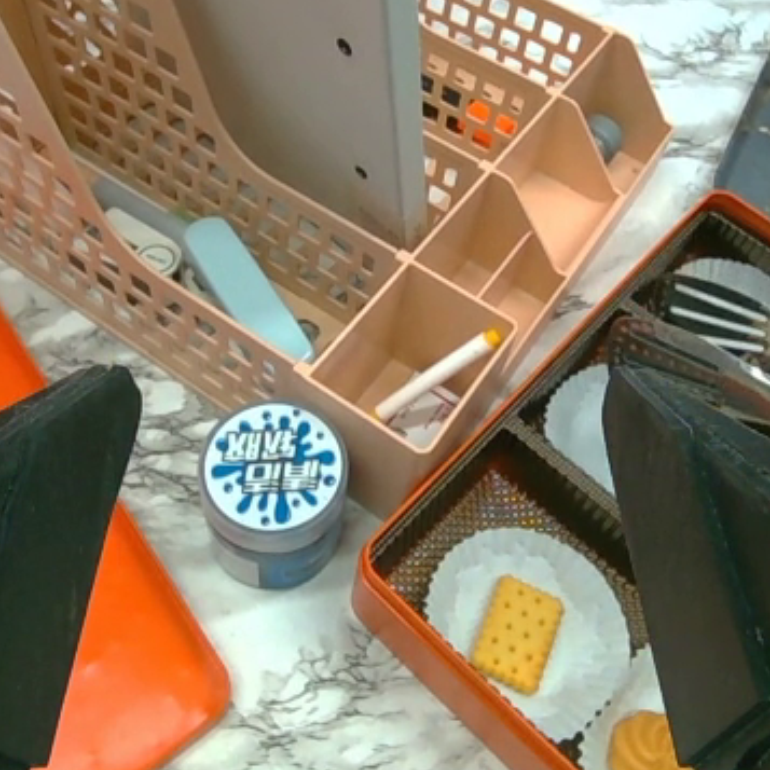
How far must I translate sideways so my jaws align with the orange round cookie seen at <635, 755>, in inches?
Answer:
My estimate is 4in right.
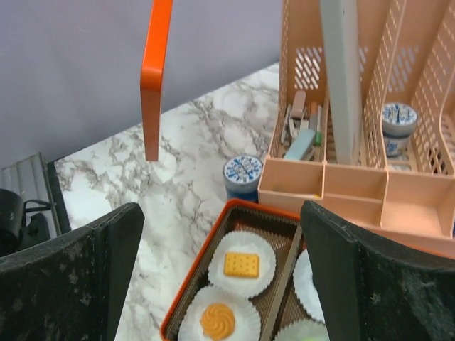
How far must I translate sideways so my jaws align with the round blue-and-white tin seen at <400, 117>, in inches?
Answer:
My estimate is 11in right.
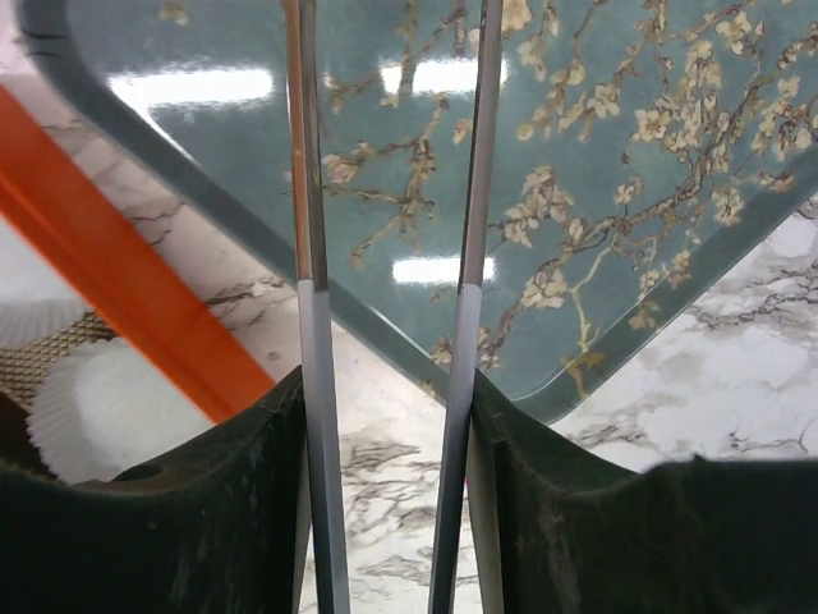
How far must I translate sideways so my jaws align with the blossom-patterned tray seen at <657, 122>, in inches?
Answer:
My estimate is 5in right.
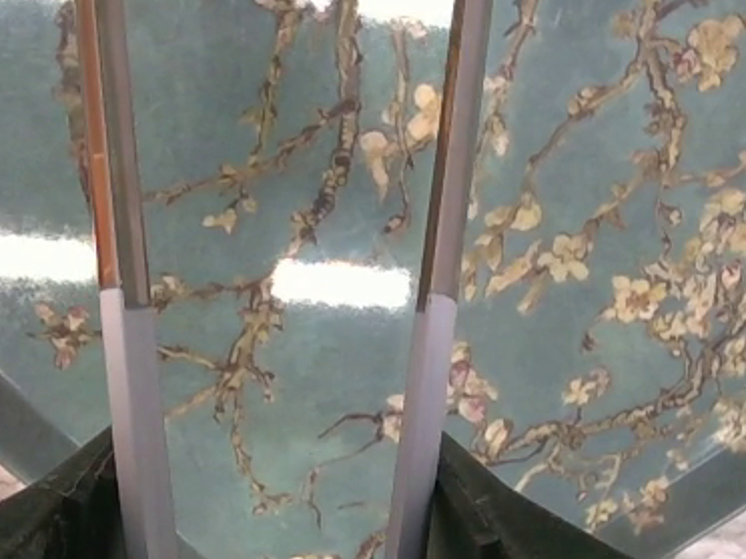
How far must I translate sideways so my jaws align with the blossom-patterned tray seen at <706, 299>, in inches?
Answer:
My estimate is 5in right.
